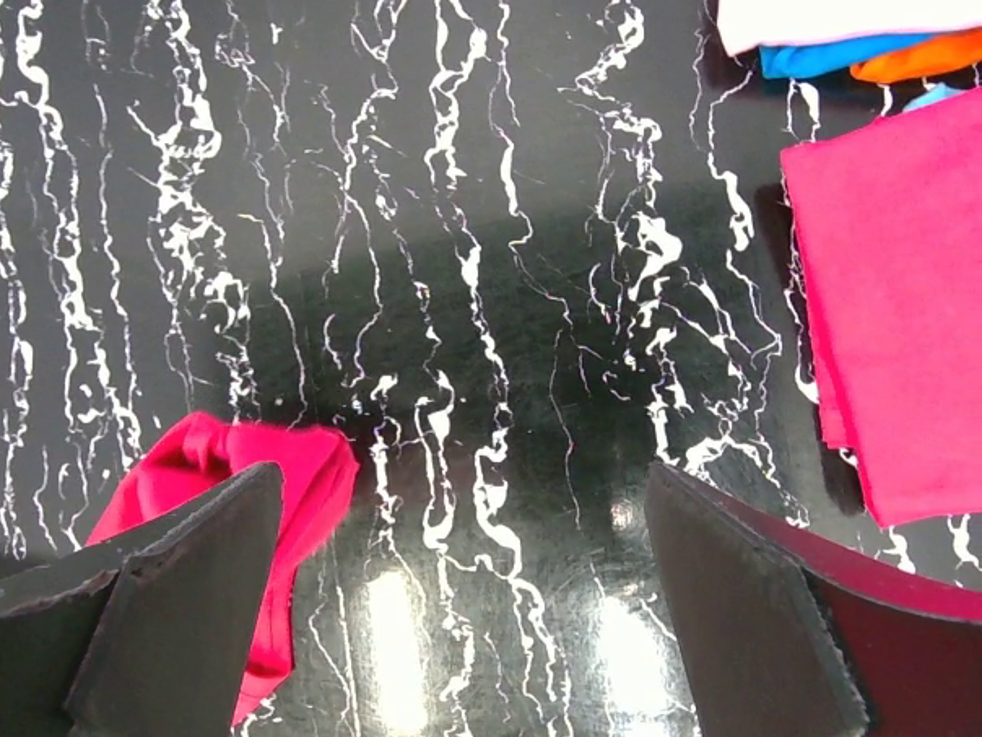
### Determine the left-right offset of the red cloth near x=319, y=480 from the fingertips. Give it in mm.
I'd say 86 mm left.

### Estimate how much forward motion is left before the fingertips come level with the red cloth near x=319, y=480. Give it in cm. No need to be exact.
13 cm along the approach axis.

